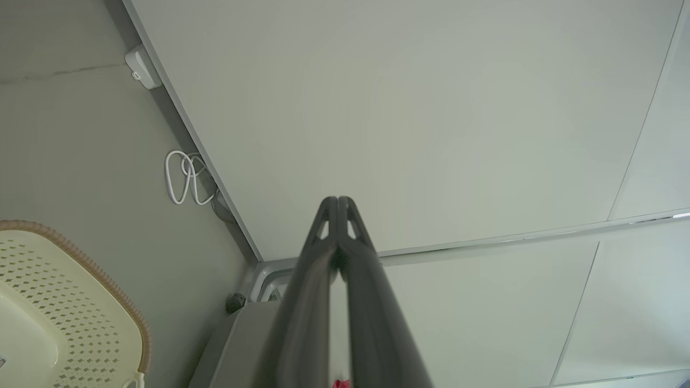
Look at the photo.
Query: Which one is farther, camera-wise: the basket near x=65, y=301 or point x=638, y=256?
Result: Point x=638, y=256, I'd say.
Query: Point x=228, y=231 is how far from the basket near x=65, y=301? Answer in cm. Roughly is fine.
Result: 56 centimetres or so.
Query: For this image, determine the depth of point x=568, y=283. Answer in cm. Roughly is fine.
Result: Depth: 95 centimetres.
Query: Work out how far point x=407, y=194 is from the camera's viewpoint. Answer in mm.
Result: It's about 793 millimetres away.
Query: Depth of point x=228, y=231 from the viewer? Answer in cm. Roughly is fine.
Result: 92 centimetres.
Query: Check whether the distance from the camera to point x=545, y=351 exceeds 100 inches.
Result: no
